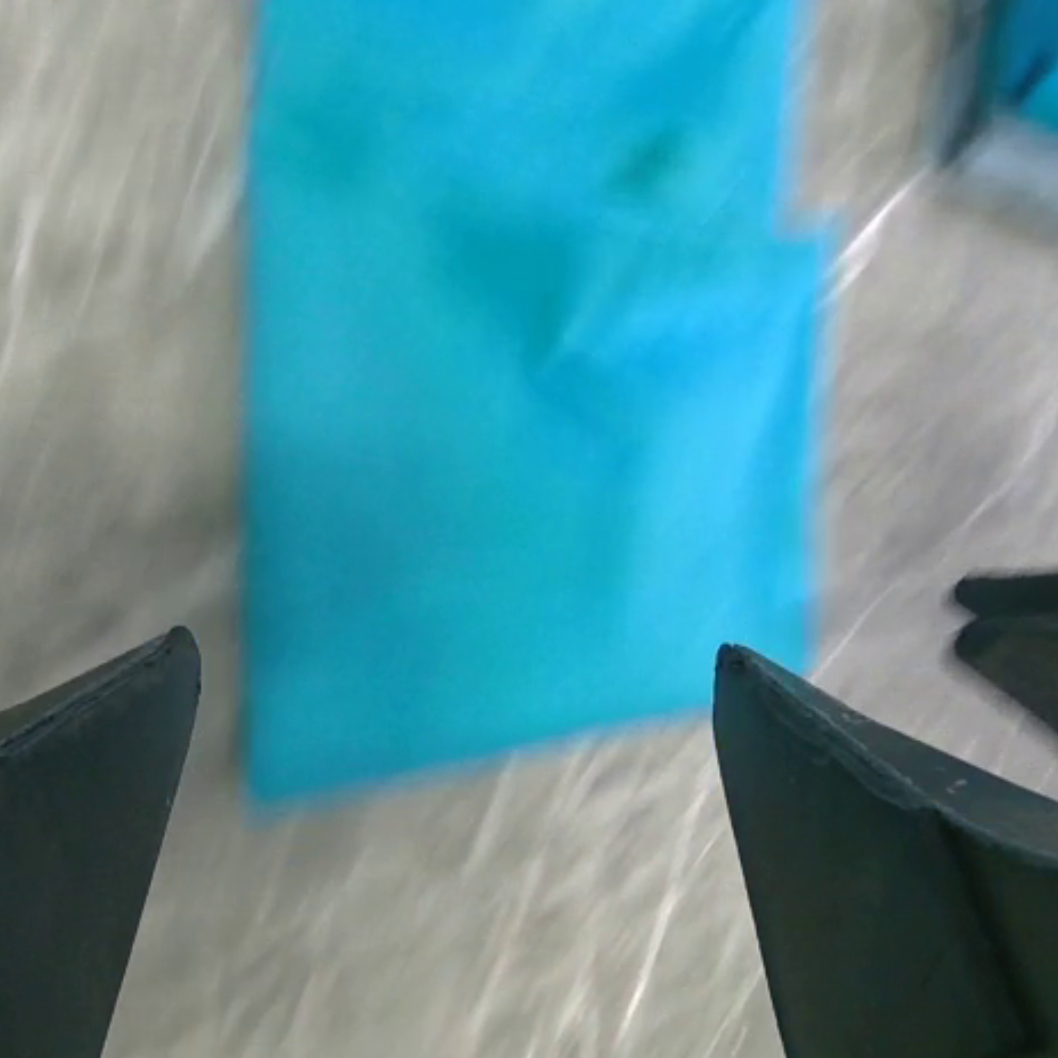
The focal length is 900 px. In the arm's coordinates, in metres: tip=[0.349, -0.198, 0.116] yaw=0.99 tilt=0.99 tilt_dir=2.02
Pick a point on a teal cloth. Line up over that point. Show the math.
Teal cloth: at (533, 343)
Spot straight below the gripper: (213, 592)
Gap right in the picture ~ 0.097 m
Gap up in the picture ~ 0.072 m
Picture right, in the arm's axes = (cos(yaw), sin(yaw)) = (cos(0.99), sin(0.99)) = (0.549, 0.836)
Picture up, in the arm's axes = (-sin(yaw), cos(yaw)) = (-0.836, 0.549)
Move = gap right * picture right + gap up * picture up = 0.097 * (0.549, 0.836) + 0.072 * (-0.836, 0.549) = (-0.007, 0.121) m
New position = tip + move = (0.349, -0.198) + (-0.007, 0.121) = (0.342, -0.077) m
Distance to move = sqrt((-0.007)**2 + 0.121**2) = 0.121 m
Already lined up (within 0.02 m)? 0.121 >= 0.02, so no
